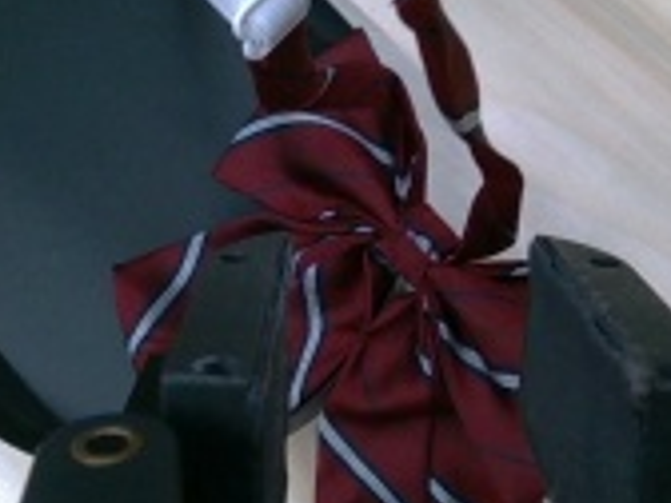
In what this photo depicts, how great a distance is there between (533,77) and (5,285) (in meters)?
0.178

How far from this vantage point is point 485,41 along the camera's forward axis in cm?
27.9

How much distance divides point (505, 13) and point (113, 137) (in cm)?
13.3

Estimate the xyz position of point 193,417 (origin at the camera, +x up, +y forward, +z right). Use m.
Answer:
(-0.014, 0.074, -0.012)

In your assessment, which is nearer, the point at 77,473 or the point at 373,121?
the point at 77,473

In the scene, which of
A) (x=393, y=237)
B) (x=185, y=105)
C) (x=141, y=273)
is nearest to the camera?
(x=393, y=237)

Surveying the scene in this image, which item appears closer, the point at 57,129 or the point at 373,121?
the point at 373,121

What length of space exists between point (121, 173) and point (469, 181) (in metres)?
0.110

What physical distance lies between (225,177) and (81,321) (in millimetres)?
66

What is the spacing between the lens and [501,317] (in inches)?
8.03

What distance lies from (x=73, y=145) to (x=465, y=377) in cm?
15.0

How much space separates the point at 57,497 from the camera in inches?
2.50

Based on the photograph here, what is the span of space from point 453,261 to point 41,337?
0.132m

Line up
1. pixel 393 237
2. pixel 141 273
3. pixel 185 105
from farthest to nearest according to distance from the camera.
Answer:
pixel 185 105 → pixel 141 273 → pixel 393 237

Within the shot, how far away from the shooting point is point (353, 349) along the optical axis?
225 millimetres

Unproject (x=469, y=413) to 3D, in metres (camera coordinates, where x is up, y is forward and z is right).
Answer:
(-0.038, 0.207, 0.031)

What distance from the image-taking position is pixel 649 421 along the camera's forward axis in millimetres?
73

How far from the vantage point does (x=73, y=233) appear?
10.73 inches

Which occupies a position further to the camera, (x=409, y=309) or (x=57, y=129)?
(x=57, y=129)

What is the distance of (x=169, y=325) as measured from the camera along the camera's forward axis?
0.249 metres

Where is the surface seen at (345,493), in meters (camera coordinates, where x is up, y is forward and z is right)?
(-0.064, 0.233, 0.003)

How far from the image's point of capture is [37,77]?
0.942 feet

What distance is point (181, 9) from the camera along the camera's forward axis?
0.947 feet
